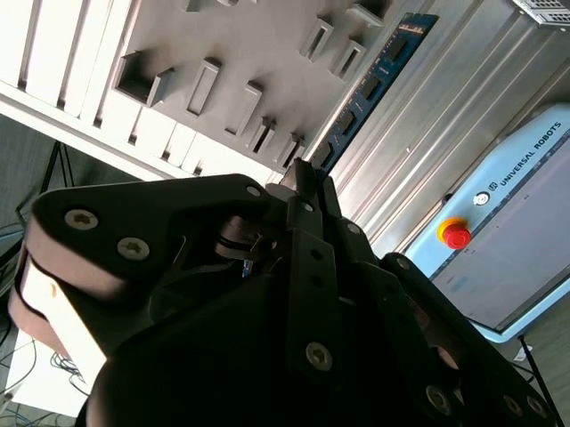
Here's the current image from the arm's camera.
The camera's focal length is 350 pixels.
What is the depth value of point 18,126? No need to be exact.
Roughly 1.23 metres.
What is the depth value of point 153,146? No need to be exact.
Roughly 0.40 metres.
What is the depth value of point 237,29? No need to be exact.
Roughly 0.33 metres.
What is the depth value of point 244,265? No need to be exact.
Roughly 0.12 metres.
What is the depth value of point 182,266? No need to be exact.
Roughly 0.10 metres.
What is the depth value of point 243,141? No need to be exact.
Roughly 0.39 metres.
